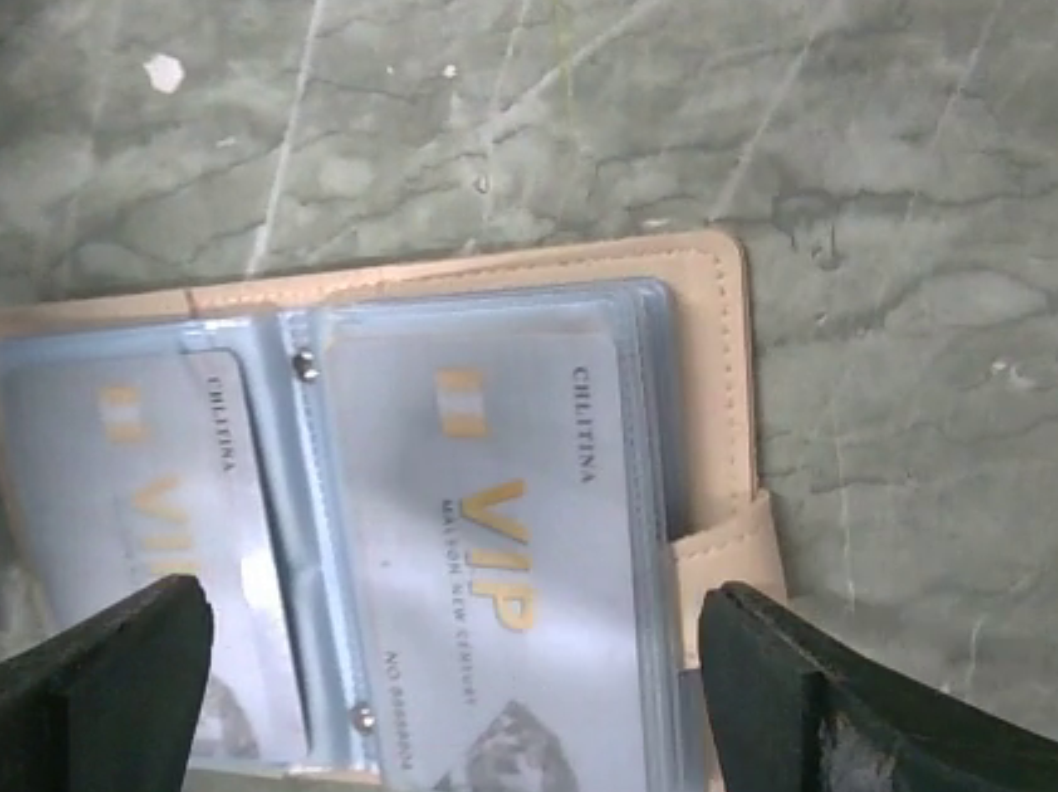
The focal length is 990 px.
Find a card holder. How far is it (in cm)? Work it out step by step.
Position in the image: (297, 335)
Endpoints: (353, 273), (410, 790)
Size in pixels = sqrt((410 - 353)^2 + (790 - 273)^2) = 520 px
Real size: about 9.8 cm
Distance from the camera = focal length * real size / size in pixels = 990 * 9.8 / 520 = 18.7 cm
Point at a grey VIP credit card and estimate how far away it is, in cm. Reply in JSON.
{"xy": [134, 468], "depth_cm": 19.9}
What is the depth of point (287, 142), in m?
0.173
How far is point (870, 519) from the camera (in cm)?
15.8
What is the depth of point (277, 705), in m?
0.201
